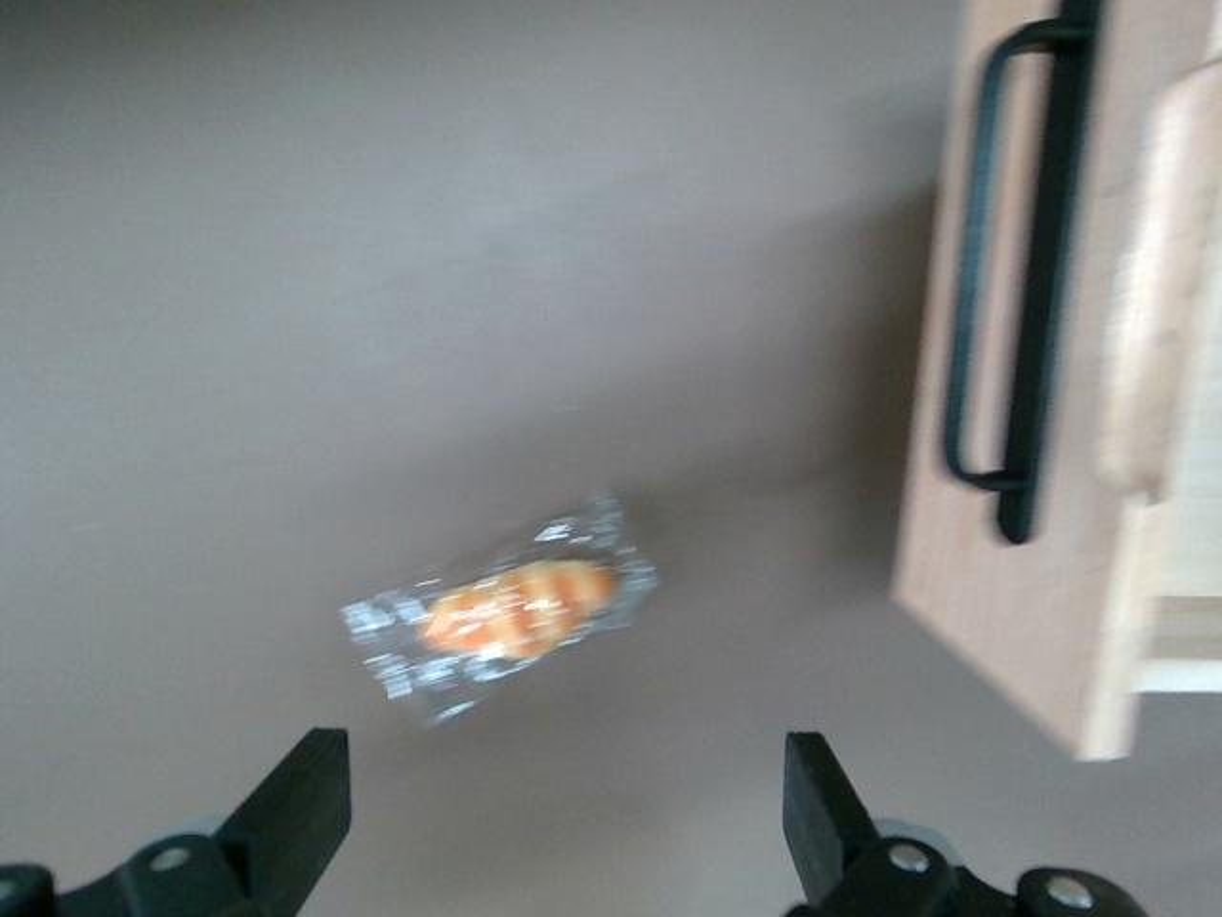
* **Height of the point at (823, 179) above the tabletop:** 0 cm
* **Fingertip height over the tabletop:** 36 cm
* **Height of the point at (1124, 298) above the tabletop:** 26 cm
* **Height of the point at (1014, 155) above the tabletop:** 20 cm
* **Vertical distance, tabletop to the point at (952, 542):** 18 cm
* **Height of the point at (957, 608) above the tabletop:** 19 cm
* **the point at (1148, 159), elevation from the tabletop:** 26 cm
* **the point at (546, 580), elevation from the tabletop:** 2 cm
